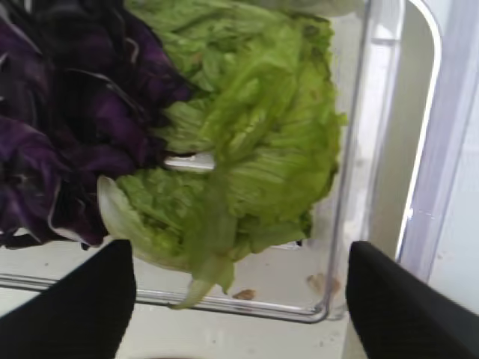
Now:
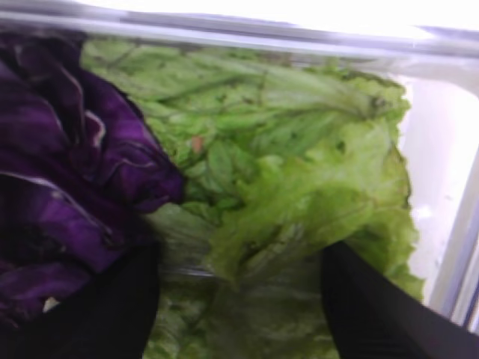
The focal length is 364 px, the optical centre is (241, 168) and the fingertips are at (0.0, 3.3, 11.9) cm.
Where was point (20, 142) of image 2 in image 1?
[86, 57]
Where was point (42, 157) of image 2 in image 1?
[99, 69]
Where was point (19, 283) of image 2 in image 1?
[82, 156]
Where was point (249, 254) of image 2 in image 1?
[231, 136]
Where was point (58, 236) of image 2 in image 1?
[106, 127]
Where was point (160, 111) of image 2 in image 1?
[172, 38]
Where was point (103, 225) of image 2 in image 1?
[138, 105]
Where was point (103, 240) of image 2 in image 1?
[136, 121]
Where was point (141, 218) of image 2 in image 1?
[160, 113]
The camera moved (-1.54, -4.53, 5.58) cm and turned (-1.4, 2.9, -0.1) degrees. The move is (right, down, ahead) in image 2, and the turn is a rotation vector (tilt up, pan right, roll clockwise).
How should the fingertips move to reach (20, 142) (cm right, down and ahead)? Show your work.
Match in image 1: (86, 57)
Lens distortion: small
Without the rotation = (86, 57) rotated by (1.4, -2.9, 0.1) degrees = (63, 44)
Parallax in y = 44 - 142 = -98 px
Pixels from centre = 44 - 168 = -124 px
Depth = (focal length * move down - pixels from centre * move ahead) / parallax = (364 * (-4.53) - (-124) * 5.58) / (-98) = (-1648.92 - (-691.92)) / (-98) = -957 / (-98) = 9.8 cm
Right of the camera = (x - centre x) * depth / focal length = (20 - 241) * 9.8 / 364 = -6.0 cm
Down from the camera = (y - centre y) * depth / focal length = (142 - 168) * 9.8 / 364 = -0.7 cm
From the fingertips = (right, down, depth) - fingertips = (-6.0, -0.7, 9.8) - (0.0, 3.3, 11.9) = (-6.0, -4.0, -2.1) cm
Between the fingers? no
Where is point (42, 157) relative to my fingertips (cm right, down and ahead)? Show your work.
Match in image 1: (99, 69)
Lens distortion: small
Without the rotation = (99, 69) rotated by (1.4, -2.9, 0.1) degrees = (76, 57)
Parallax in y = 57 - 157 = -100 px
Pixels from centre = 57 - 168 = -111 px
Depth = (focal length * move down - pixels from centre * move ahead) / parallax = (364 * (-4.53) - (-111) * 5.58) / (-100) = (-1648.92 - (-619.38)) / (-100) = -1029.54 / (-100) = 10.3 cm
Right of the camera = (x - centre x) * depth / focal length = (42 - 241) * 10.3 / 364 = -5.6 cm
Down from the camera = (y - centre y) * depth / focal length = (157 - 168) * 10.3 / 364 = -0.3 cm
From the fingertips = (right, down, depth) - fingertips = (-5.6, -0.3, 10.3) - (0.0, 3.3, 11.9) = (-5.6, -3.6, -1.6) cm
Between the fingers? no
